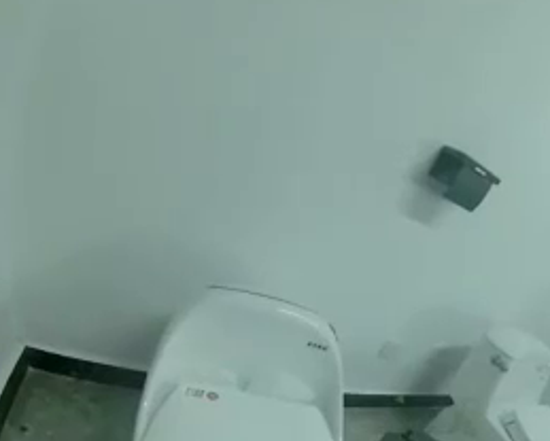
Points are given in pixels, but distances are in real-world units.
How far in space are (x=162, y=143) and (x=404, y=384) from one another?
1.275 metres

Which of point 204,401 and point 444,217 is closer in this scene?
point 204,401

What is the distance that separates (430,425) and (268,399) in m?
0.947

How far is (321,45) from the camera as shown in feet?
2.402

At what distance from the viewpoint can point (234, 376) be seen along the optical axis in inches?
26.47

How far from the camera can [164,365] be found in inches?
24.18

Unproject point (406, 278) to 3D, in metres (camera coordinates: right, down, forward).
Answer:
(0.429, 0.190, 0.994)

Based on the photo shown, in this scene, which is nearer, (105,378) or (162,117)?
(162,117)

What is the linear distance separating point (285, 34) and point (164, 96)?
11.66 inches

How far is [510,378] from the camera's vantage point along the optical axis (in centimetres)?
82.3

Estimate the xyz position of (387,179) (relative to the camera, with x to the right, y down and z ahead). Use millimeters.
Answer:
(303, -122, 863)

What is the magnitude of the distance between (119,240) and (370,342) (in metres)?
0.866

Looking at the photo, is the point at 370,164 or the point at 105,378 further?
the point at 105,378

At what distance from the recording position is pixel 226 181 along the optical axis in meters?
0.838

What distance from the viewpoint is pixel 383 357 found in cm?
112.1

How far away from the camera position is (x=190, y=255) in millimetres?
901

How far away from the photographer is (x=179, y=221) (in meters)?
0.865

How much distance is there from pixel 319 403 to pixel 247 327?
237mm

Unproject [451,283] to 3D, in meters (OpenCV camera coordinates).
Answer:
(0.623, 0.218, 1.020)

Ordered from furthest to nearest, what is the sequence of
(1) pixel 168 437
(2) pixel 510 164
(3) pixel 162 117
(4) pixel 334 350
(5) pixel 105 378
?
1. (5) pixel 105 378
2. (2) pixel 510 164
3. (3) pixel 162 117
4. (4) pixel 334 350
5. (1) pixel 168 437

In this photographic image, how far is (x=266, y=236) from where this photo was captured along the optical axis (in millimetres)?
899

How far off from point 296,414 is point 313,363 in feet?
0.387

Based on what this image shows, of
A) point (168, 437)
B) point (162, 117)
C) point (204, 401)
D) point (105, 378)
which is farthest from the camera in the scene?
point (105, 378)
